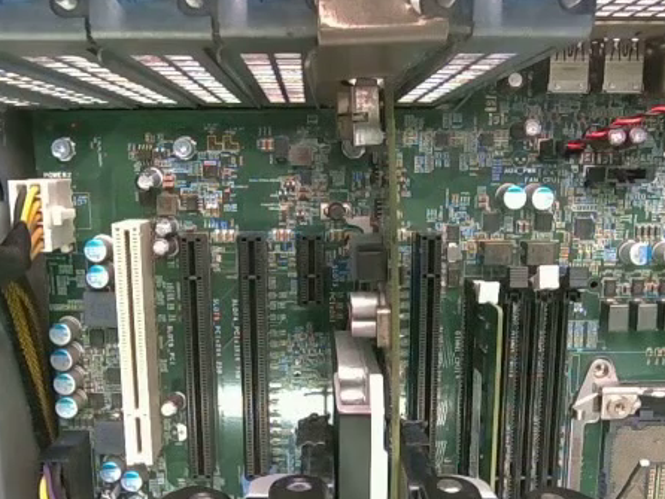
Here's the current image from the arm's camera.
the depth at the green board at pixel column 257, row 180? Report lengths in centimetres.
Maybe 20.8 centimetres.
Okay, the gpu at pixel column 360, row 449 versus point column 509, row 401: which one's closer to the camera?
That would be the gpu at pixel column 360, row 449.
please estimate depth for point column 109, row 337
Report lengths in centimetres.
Point column 109, row 337 sits about 21.3 centimetres away.
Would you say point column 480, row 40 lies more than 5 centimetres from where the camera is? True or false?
true
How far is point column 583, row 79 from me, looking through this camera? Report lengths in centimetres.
It's about 19.1 centimetres away.
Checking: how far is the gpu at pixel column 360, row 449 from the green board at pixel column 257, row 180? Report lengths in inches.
Straight line: 4.2 inches.
